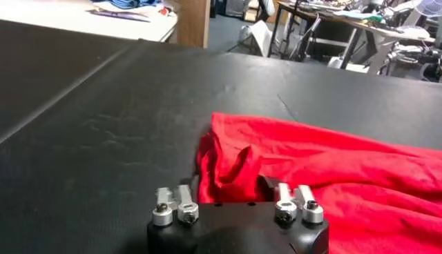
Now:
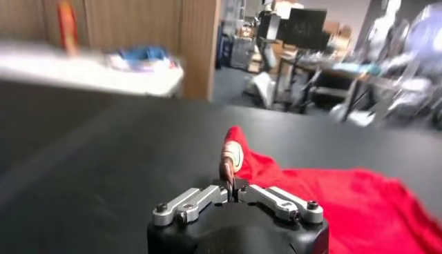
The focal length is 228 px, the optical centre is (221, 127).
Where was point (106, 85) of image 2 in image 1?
[96, 31]
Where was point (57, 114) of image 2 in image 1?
[52, 60]
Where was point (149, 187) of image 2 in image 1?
[152, 125]
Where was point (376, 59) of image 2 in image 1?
[379, 6]
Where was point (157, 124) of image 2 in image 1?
[154, 70]
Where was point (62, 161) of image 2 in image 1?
[67, 104]
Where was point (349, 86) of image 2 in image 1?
[349, 35]
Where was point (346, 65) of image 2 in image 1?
[347, 13]
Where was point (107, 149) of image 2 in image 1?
[108, 93]
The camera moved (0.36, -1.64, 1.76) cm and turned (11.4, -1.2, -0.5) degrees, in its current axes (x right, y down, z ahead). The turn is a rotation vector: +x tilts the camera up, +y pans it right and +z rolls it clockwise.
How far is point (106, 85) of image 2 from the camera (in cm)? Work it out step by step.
Match in image 1: (96, 31)
Lens distortion: small
With the camera's turn undone = (96, 31) rotated by (-11.4, 1.2, 0.5) degrees = (110, 81)
Shift in x = 110 - 106 = 4 px, too small to triangulate
Depth by eye ≈ 64.9 cm
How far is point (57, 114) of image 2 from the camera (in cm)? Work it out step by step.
Match in image 1: (52, 60)
Lens distortion: small
With the camera's turn undone = (52, 60) rotated by (-11.4, 1.2, 0.5) degrees = (66, 106)
Shift in x = 66 - 57 = 9 px, too small to triangulate
Depth by eye ≈ 42.3 cm
